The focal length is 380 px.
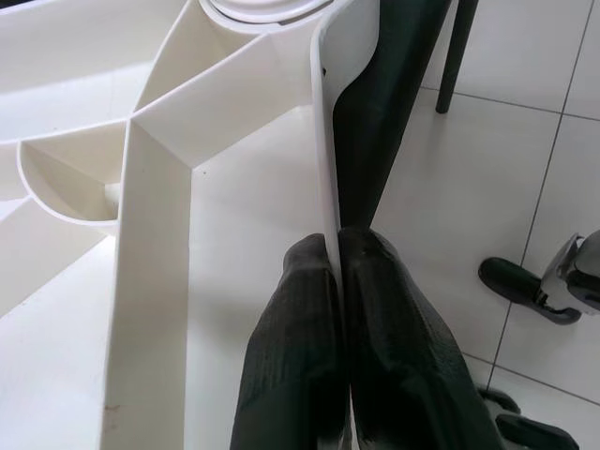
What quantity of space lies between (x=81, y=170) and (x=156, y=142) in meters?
0.040

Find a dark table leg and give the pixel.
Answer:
(455, 52)

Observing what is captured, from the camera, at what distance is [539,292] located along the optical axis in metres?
0.570

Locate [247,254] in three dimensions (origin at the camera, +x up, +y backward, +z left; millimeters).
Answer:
(-10, -127, 18)

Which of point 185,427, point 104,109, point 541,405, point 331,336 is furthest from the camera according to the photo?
point 541,405

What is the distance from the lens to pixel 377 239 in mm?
78

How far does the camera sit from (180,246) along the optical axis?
0.434ft

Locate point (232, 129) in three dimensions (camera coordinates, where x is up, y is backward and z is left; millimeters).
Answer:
(35, -139, 26)

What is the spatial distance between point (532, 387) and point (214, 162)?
0.734 metres

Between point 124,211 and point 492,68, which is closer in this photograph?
point 124,211

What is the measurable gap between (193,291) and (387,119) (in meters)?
0.094

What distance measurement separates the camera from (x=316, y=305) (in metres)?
0.065

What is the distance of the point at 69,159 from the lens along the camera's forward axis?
146 mm

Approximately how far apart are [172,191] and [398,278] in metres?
0.096

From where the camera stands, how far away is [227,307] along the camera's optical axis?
0.122 meters

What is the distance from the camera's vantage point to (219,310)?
0.123 m

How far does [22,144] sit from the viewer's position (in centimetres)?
13.8

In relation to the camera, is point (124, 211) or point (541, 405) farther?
point (541, 405)
